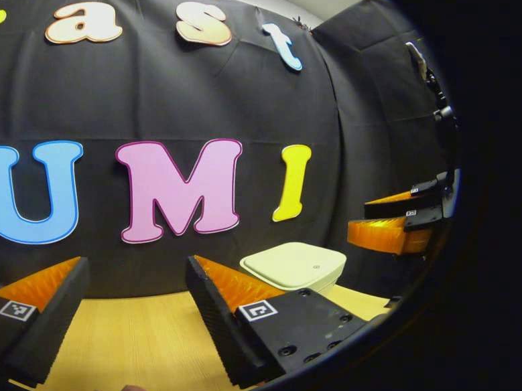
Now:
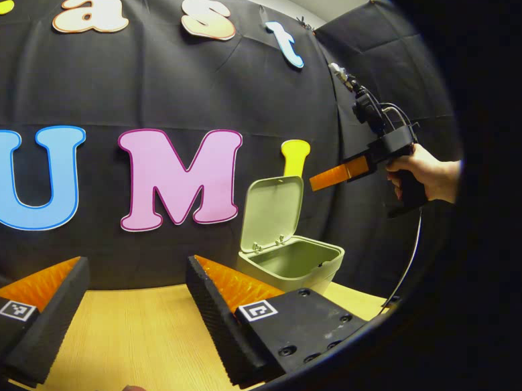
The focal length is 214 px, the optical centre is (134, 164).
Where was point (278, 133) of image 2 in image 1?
[278, 139]
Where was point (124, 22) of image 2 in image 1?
[118, 30]
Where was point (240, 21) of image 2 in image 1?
[236, 25]
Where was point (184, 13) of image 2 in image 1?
[179, 18]
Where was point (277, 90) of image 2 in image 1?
[275, 95]
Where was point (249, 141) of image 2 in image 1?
[249, 149]
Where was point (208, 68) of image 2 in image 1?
[205, 75]
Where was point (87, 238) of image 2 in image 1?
[88, 251]
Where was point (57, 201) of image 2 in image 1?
[57, 215]
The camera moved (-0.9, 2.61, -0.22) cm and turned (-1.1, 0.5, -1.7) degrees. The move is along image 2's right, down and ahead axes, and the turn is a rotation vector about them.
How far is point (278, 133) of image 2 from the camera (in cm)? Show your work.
In image 1: (278, 139)
Lens distortion: too large to triangulate
Depth by eye ≈ 59.6 cm
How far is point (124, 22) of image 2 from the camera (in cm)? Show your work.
In image 1: (118, 30)
Lens distortion: too large to triangulate
Depth by eye ≈ 54.6 cm
